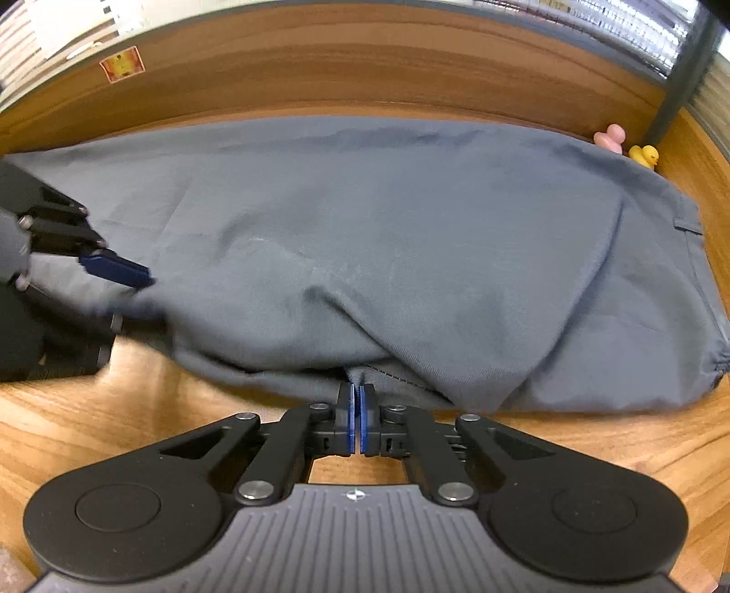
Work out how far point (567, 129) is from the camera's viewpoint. 13.2 inches
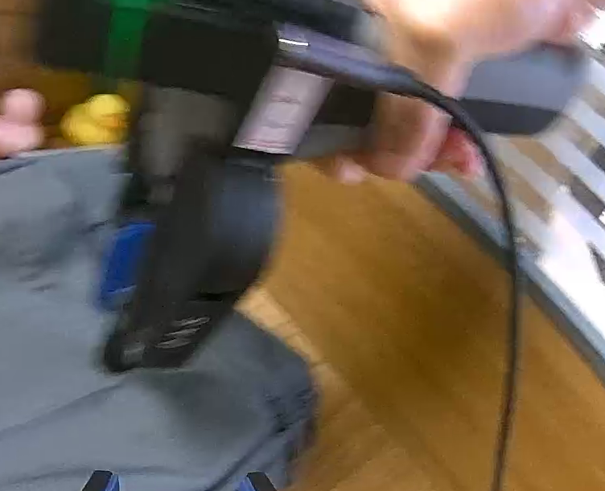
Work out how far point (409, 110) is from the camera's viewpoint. 6.3 inches
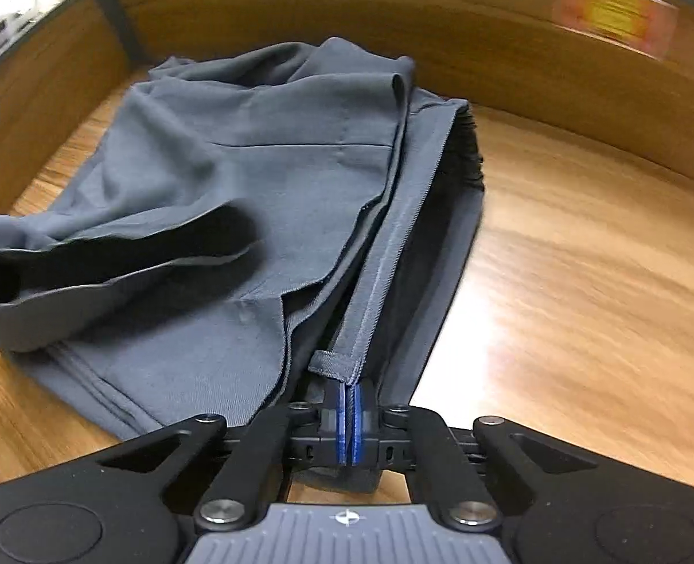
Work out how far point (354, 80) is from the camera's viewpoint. 8.6 inches
